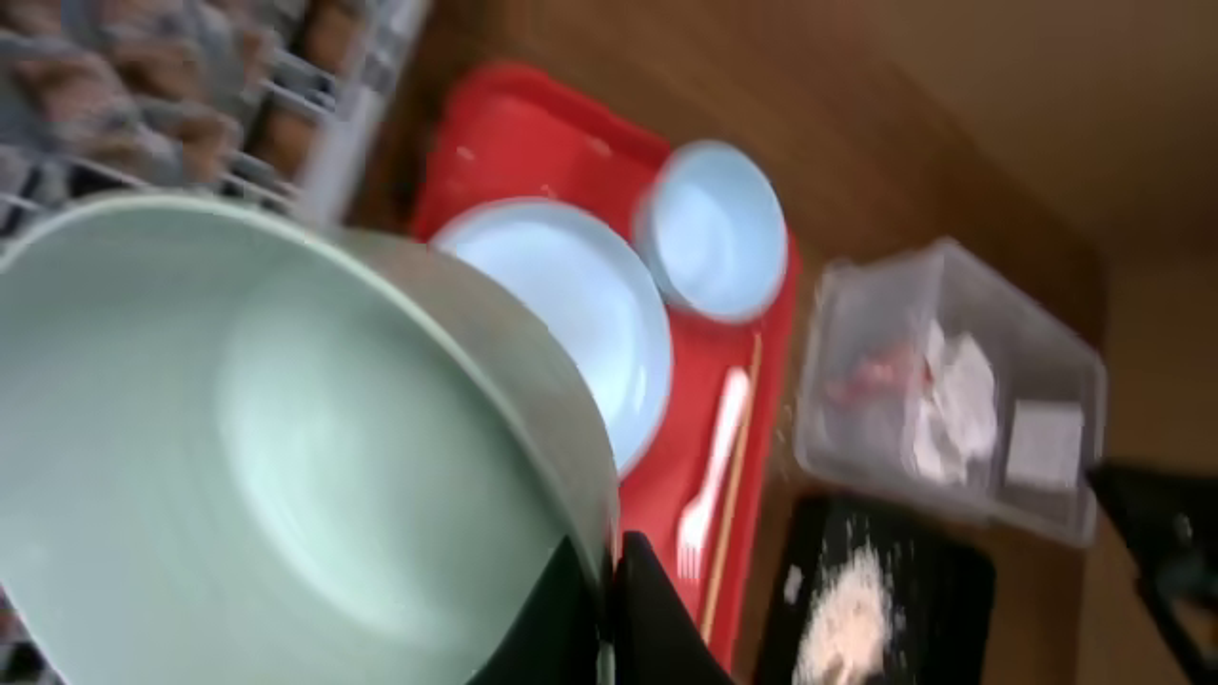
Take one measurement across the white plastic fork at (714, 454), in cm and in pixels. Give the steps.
Physical span ≈ 15.9 cm
Opposite edges: (682, 576), (738, 367)
Apparent span = √((738 − 682)² + (576 − 367)²) = 216 px
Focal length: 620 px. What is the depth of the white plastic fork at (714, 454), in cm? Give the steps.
Distance = focal length × physical span ÷ apparent span = 620 × 15.9 ÷ 216 = 45.6 cm
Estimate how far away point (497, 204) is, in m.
0.383
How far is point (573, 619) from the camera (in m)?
0.067
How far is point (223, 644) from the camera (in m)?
0.126
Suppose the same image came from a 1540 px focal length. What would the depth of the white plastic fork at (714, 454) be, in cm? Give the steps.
Distance = focal length × physical span ÷ apparent span = 1540 × 15.9 ÷ 216 = 113.4 cm
